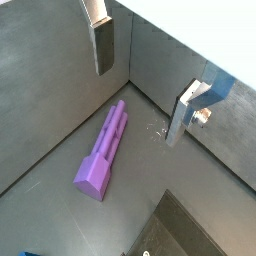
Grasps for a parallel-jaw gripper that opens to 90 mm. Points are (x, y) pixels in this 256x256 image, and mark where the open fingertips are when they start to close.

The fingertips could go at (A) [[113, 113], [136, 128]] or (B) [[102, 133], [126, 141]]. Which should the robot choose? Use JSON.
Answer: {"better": "B", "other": "off_balance"}

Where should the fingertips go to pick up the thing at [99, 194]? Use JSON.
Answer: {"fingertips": [[93, 146], [119, 154]]}

